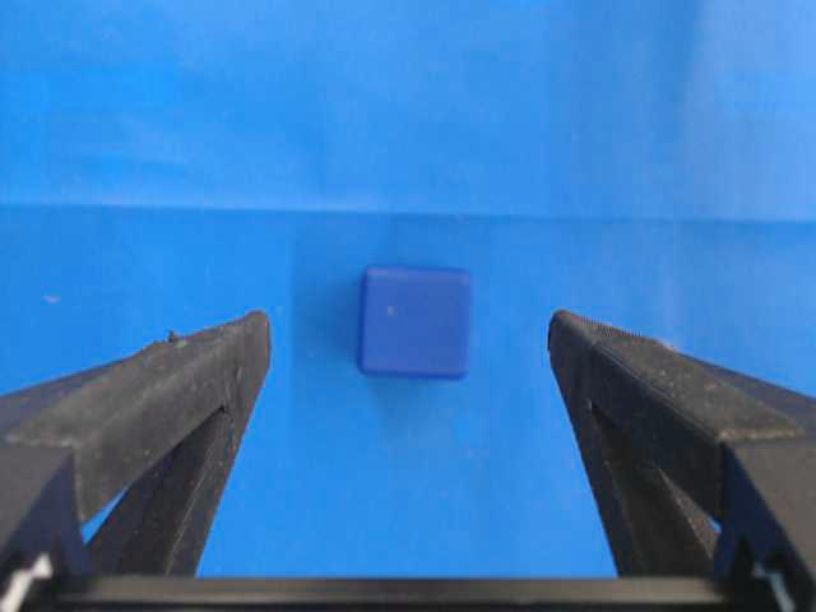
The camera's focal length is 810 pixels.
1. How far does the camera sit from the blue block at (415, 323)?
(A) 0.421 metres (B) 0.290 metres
B
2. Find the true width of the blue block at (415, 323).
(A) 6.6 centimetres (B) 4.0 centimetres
B
